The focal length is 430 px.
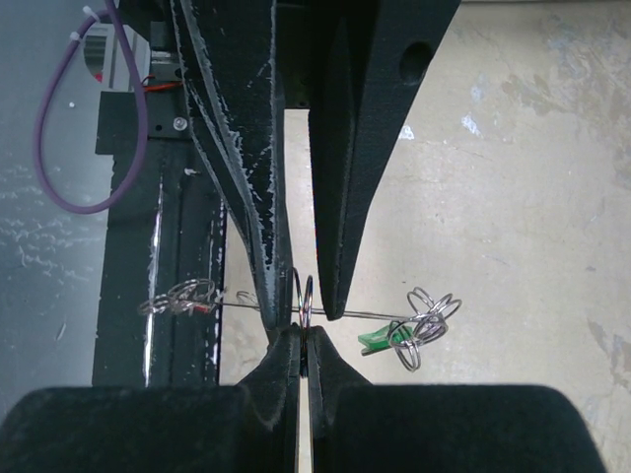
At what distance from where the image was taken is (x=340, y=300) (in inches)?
5.02

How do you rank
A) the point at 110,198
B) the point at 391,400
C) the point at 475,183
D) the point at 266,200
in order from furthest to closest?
1. the point at 475,183
2. the point at 110,198
3. the point at 266,200
4. the point at 391,400

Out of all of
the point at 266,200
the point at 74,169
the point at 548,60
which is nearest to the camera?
the point at 266,200

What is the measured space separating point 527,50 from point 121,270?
48.1cm

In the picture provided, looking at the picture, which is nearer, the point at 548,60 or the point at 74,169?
the point at 74,169

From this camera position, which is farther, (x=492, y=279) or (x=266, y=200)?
(x=492, y=279)

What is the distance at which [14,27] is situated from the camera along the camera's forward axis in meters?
0.426

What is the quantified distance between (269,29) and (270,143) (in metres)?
0.025

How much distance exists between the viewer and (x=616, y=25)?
483 mm

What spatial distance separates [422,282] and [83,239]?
0.326 metres

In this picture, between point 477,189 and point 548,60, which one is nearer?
point 477,189

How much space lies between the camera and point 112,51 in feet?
1.407

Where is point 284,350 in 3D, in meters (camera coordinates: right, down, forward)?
(-0.008, 0.028, 0.106)

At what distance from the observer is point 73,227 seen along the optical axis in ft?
1.308

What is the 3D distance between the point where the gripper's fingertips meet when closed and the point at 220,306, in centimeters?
27.1

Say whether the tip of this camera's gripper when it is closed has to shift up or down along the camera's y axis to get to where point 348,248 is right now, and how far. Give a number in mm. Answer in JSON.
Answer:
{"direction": "up", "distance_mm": 25}

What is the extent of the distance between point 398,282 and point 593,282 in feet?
0.657

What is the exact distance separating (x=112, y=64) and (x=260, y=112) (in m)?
0.408

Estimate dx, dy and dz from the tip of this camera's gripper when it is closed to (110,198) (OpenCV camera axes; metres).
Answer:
(-0.173, -0.061, 0.219)

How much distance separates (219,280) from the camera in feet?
1.328

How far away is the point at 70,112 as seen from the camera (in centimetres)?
41.6

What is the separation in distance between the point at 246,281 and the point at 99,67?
0.856 feet

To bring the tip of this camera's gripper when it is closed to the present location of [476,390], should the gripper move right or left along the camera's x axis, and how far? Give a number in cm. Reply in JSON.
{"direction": "right", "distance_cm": 1.7}

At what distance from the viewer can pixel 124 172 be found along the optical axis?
410 mm

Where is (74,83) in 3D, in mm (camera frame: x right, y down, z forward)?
(-239, -152, 421)

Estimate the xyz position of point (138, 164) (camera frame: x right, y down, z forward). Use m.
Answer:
(-0.149, -0.061, 0.357)

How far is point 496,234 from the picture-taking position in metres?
0.433
